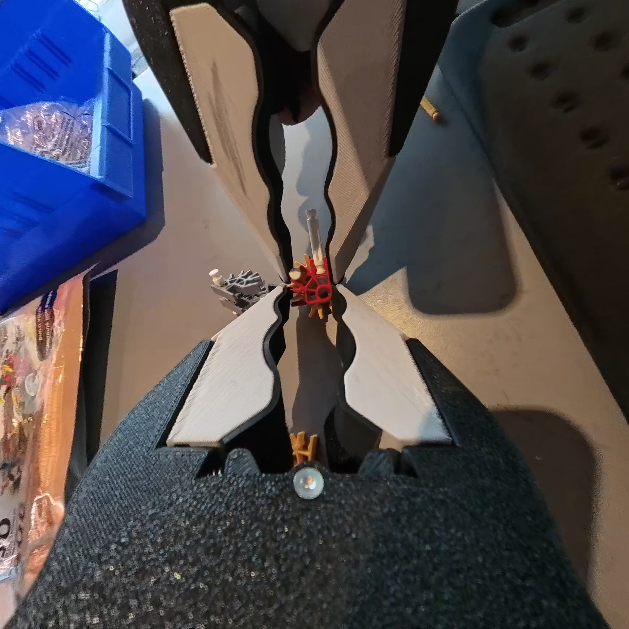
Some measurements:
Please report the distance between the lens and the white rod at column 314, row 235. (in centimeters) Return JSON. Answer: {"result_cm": 13.8}
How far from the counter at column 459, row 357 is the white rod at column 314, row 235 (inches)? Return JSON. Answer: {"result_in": 3.7}
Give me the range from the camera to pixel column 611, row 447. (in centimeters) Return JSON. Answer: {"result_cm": 10.0}
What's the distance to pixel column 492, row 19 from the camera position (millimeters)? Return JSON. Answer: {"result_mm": 137}
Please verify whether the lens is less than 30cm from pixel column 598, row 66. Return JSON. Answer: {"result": true}
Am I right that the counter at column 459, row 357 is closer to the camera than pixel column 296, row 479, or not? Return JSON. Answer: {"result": false}
